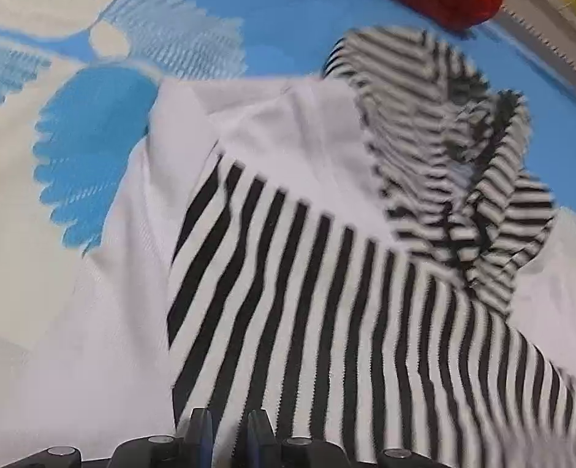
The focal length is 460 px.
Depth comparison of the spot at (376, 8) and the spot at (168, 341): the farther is the spot at (376, 8).
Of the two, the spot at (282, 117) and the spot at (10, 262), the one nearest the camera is the spot at (10, 262).
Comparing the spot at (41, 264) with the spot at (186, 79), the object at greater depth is the spot at (186, 79).
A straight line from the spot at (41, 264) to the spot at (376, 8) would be 21.6 inches long.
